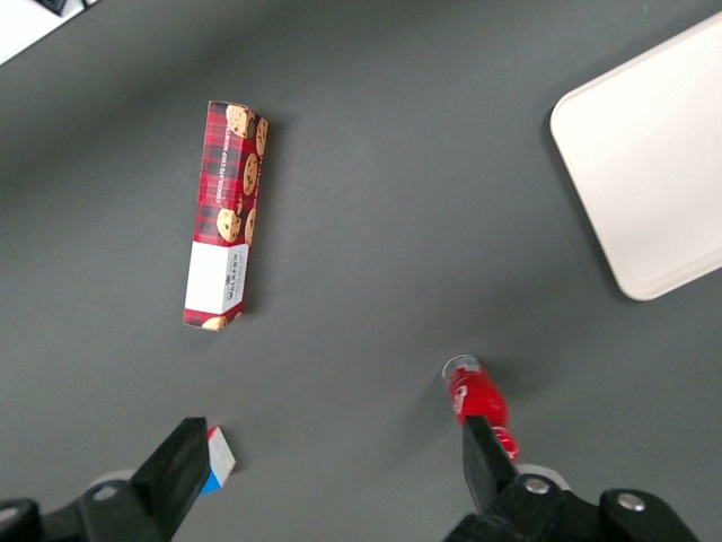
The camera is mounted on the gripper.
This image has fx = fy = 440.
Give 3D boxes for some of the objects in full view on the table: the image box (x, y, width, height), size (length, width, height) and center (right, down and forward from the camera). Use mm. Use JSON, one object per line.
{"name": "red cookie box", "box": [184, 102, 84, 229], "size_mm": [230, 48, 85], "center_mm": [-146, -59, 492]}

